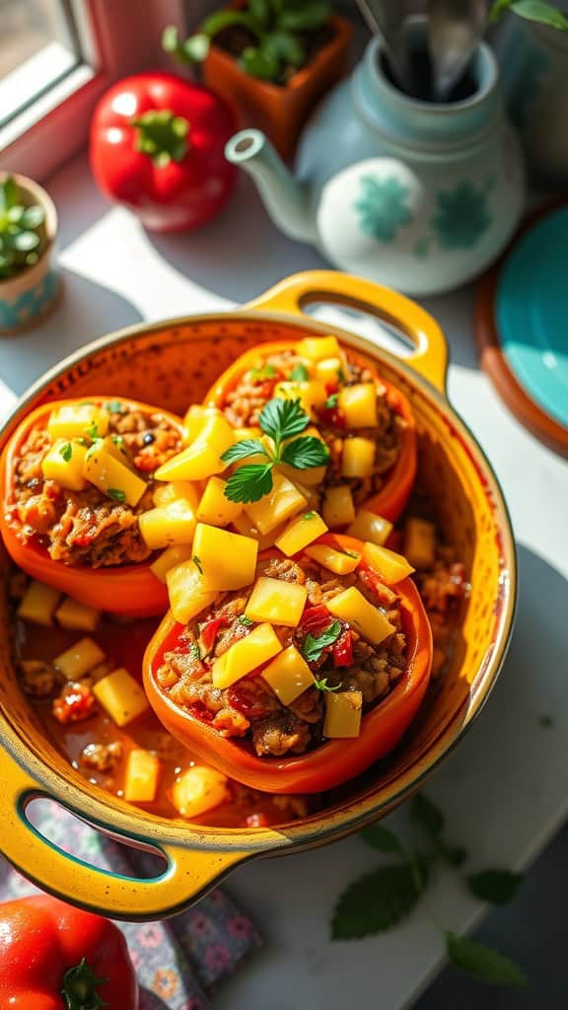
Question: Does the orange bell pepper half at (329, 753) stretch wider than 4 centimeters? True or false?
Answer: True.

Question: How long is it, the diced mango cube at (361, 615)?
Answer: About 2.4 centimeters, I think.

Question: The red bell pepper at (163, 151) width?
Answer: roughly 7.5 centimeters

